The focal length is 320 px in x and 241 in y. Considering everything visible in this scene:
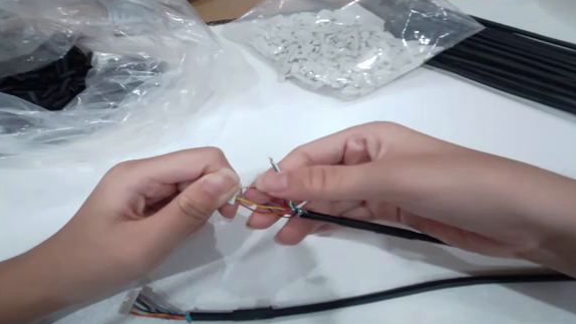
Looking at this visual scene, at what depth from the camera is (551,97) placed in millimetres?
258

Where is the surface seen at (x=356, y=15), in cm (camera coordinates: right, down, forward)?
(6.3, -18.3, 28.6)

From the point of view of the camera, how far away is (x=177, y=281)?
0.585ft

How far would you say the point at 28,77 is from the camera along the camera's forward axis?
9.32 inches

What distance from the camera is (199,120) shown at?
0.796 feet

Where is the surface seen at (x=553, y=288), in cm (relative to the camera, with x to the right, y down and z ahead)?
(13.2, 8.4, 18.8)

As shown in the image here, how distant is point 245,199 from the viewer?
0.475 feet

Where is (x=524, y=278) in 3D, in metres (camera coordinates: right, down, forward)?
(0.121, 0.079, 0.190)

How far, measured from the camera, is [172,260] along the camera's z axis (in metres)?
0.186

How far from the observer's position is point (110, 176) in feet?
0.430

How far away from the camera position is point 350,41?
0.888 ft

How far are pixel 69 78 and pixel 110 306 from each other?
0.783 ft

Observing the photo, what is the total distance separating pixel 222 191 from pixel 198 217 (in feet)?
0.058

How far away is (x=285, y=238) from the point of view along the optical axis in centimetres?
14.3
